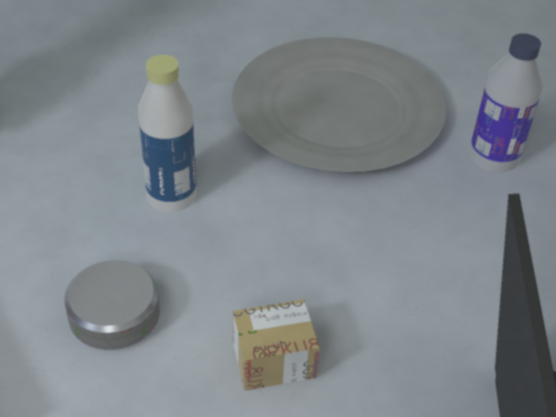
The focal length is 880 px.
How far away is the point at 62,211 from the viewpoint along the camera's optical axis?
924 millimetres

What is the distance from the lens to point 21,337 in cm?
81.0

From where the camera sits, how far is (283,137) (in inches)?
39.50

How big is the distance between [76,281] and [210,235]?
155 millimetres

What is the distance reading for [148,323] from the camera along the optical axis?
0.80m

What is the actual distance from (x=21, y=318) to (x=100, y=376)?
10.3cm

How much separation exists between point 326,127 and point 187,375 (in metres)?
0.37

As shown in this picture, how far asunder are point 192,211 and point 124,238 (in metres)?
0.08

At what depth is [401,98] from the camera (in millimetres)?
1068

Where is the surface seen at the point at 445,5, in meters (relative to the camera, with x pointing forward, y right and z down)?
(1.228, 0.233, -0.282)

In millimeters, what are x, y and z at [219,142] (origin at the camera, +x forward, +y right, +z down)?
(1010, -66, -76)

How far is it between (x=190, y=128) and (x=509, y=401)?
394 mm

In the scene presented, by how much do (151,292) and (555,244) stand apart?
41.9 centimetres

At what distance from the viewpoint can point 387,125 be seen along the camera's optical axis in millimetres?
1034

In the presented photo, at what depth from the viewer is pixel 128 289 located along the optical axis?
0.81 metres

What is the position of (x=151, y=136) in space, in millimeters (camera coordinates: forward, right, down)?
(858, -123, -70)

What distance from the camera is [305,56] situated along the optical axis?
1.11 meters

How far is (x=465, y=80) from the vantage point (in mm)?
1109
